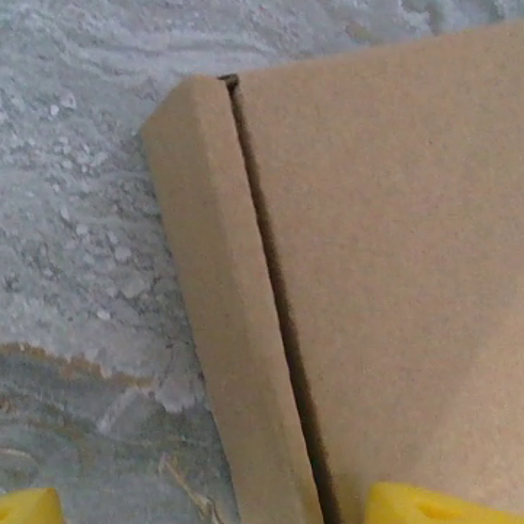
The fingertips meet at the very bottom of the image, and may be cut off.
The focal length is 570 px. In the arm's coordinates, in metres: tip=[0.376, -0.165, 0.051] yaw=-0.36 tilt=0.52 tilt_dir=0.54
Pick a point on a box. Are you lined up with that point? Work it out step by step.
Box: at (457, 214)
Where the gripper would land: (156, 453)
Gap right in the image ~ 0.040 m
Gap up in the image ~ 0.049 m
Image right, in the arm's axes = (cos(yaw), sin(yaw)) = (cos(-0.36), sin(-0.36)) = (0.936, -0.352)
Image up, in the arm's axes = (-sin(yaw), cos(yaw)) = (0.352, 0.936)
Move = gap right * image right + gap up * image up = 0.040 * (0.936, -0.352) + 0.049 * (0.352, 0.936) = (0.055, 0.032) m
Target = tip + move = (0.376, -0.165) + (0.055, 0.032) = (0.431, -0.133) m
Length of the move = sqrt(0.055**2 + 0.032**2) = 0.064 m
Lined up (within 0.02 m)? 0.064 >= 0.02, so no
